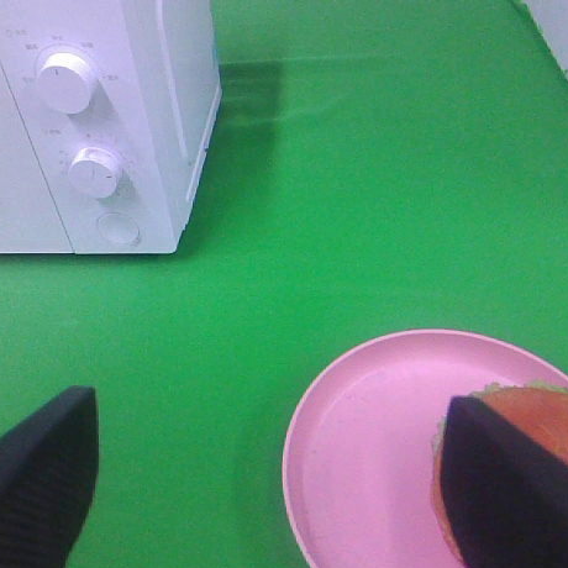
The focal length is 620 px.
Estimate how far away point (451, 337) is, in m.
0.445
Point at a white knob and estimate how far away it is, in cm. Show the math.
Pixel: (67, 80)
Edge pixels: (53, 109), (79, 57)
Apparent span = √((79 − 53)² + (109 − 57)²) = 58 px
Physical span ≈ 4.0 cm
Depth = focal length × physical span ÷ apparent span = 620 × 4.0 ÷ 58 = 42.8 cm
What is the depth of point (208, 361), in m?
0.467
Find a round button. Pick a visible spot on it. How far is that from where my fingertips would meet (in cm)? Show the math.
Where the fingertips would meet: pixel (278, 434), depth ≈ 12.0 cm
Round button: pixel (119, 227), depth ≈ 52.3 cm
Forward = object depth − fingertip depth = 52.3 − 12.0 = 40.3 cm
Right of the fingertips ≈ -13.4 cm
Down from the fingertips ≈ -7.0 cm
Distance = √(forward² + right² + down²) = √(40.3² + (-13.4)² + (-7.0)²) = 43.0 cm
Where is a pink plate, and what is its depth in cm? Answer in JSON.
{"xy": [357, 457], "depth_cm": 40.0}
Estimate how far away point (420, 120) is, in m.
0.683
